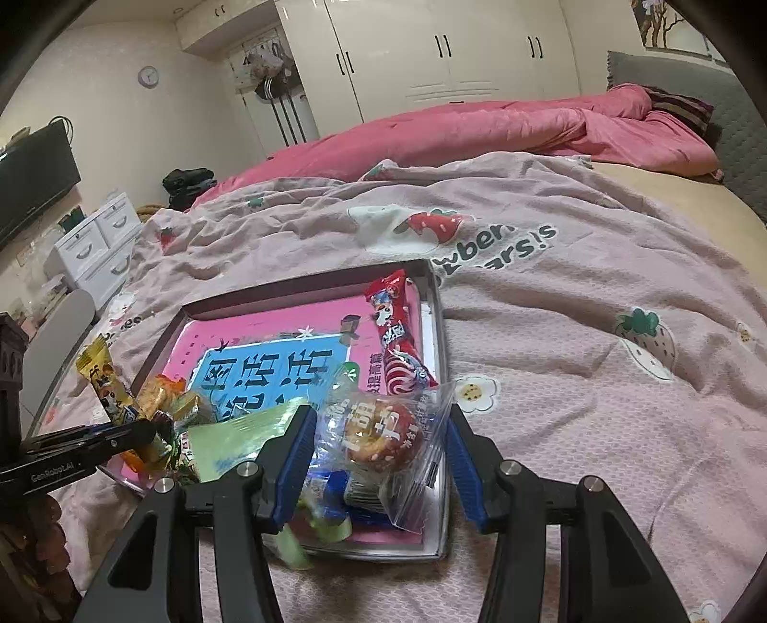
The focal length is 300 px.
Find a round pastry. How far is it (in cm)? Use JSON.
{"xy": [382, 433], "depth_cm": 10.1}
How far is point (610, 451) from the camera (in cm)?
11.6
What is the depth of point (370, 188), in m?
0.456
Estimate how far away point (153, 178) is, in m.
1.445
